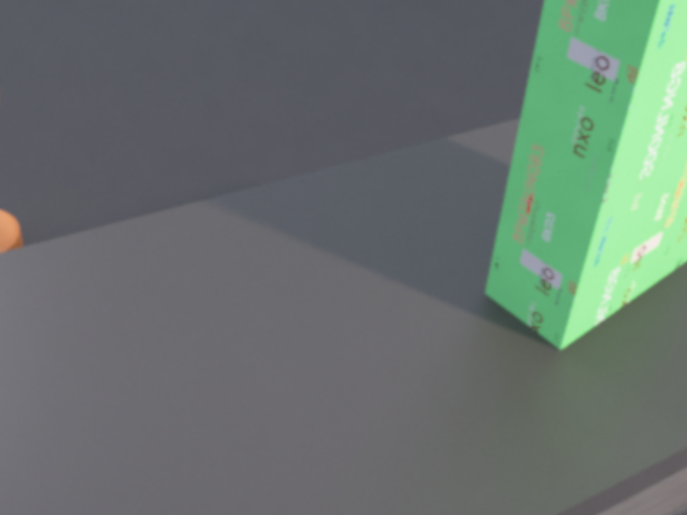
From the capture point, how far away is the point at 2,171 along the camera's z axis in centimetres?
99.9

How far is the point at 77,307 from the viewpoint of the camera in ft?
1.011

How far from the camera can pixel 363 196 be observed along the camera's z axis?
1.197 ft

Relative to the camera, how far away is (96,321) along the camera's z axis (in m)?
0.303

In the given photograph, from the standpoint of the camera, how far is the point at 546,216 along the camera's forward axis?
0.932 feet

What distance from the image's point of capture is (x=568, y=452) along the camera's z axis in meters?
0.272

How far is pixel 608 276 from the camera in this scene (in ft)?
0.977
